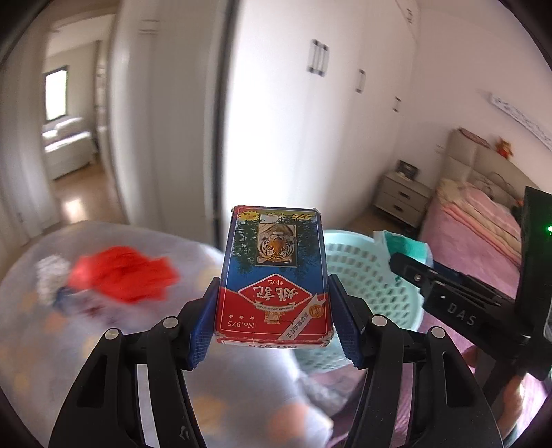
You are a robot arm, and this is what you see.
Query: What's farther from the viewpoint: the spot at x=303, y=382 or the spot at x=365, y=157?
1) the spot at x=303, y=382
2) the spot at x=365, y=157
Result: 2) the spot at x=365, y=157
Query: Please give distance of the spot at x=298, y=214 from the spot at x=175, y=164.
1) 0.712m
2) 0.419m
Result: 1) 0.712m
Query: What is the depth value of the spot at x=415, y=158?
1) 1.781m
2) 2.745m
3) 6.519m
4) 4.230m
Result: 1) 1.781m
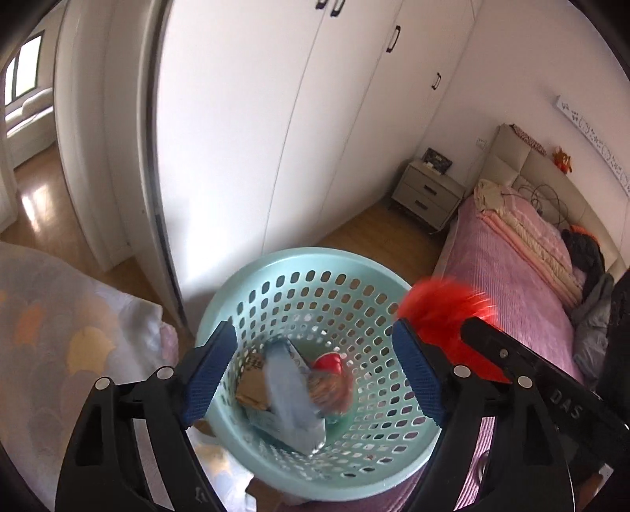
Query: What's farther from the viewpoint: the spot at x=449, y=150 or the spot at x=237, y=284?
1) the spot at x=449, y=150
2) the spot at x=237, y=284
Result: 1) the spot at x=449, y=150
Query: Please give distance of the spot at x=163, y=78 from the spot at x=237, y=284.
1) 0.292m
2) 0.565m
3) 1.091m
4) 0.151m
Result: 1) 0.292m
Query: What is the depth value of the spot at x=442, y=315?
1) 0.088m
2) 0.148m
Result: 2) 0.148m
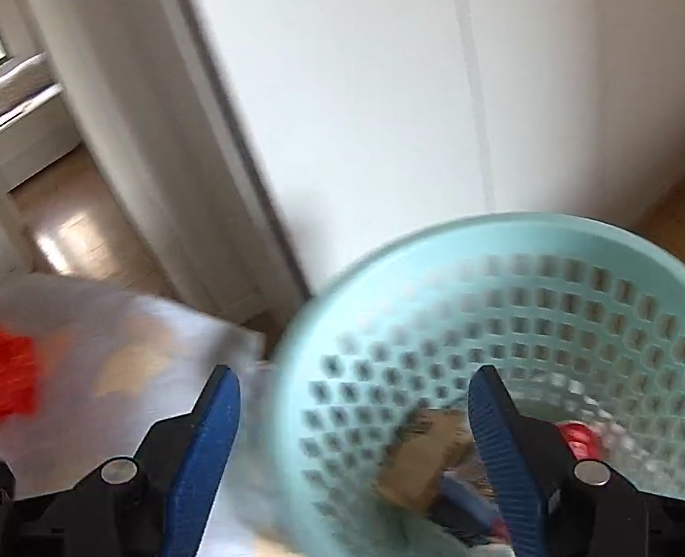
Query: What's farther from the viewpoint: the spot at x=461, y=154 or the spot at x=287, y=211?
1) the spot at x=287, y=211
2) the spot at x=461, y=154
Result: 2) the spot at x=461, y=154
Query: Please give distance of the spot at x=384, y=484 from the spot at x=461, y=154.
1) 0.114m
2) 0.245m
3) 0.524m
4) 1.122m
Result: 3) 0.524m
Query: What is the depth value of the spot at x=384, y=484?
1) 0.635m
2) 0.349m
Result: 2) 0.349m
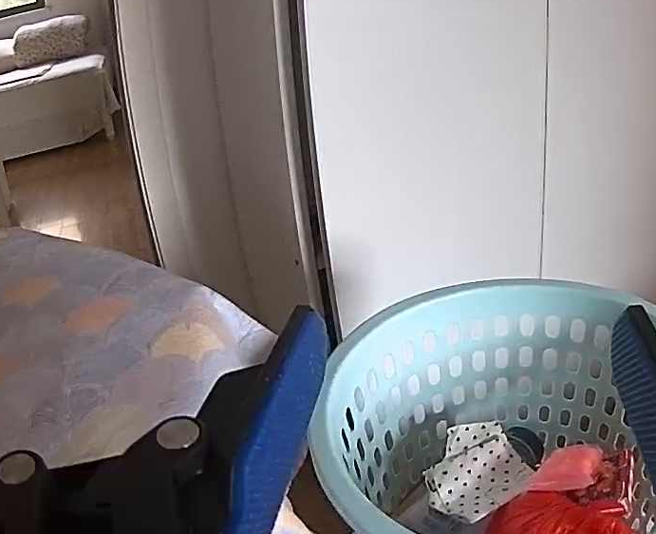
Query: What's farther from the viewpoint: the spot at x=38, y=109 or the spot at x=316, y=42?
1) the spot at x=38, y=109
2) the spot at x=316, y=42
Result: 1) the spot at x=38, y=109
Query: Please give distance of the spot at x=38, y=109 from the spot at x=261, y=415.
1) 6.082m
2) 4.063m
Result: 2) 4.063m
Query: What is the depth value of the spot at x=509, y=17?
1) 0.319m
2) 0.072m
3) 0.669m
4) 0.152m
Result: 3) 0.669m
